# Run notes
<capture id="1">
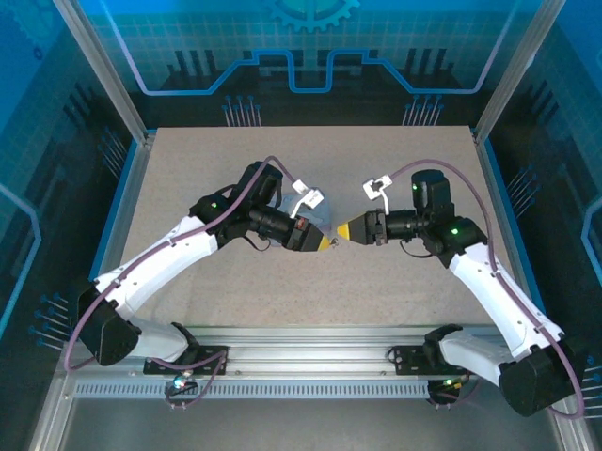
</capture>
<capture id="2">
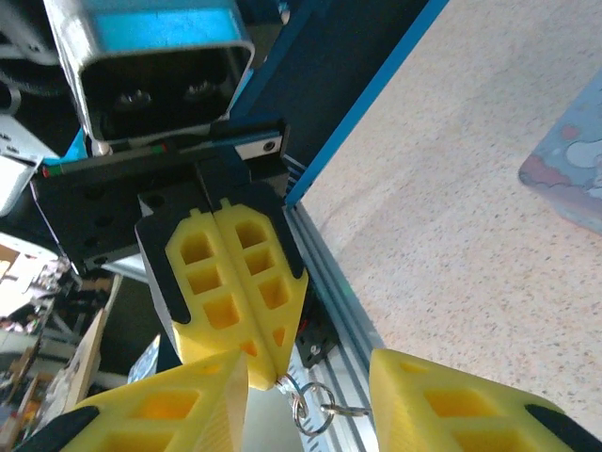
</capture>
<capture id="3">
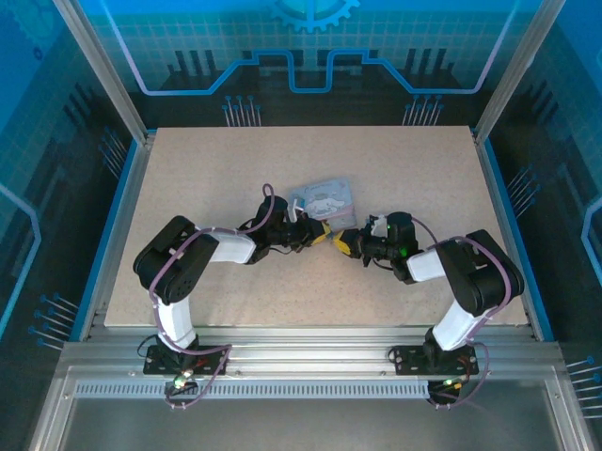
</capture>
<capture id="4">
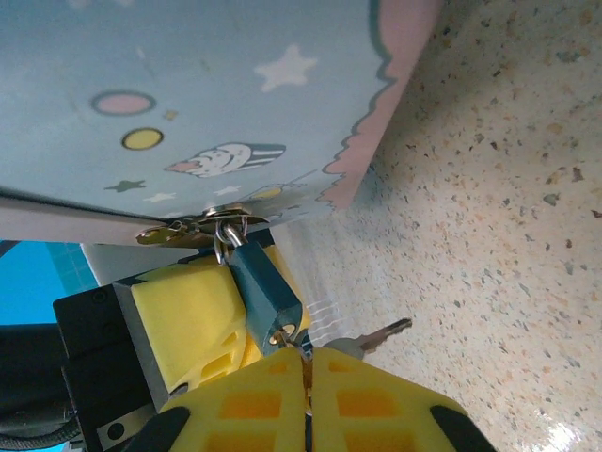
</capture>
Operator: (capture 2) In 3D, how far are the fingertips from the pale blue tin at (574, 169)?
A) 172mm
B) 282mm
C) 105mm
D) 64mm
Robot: B) 282mm
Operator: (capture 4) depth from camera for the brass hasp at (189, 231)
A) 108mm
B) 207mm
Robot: A) 108mm
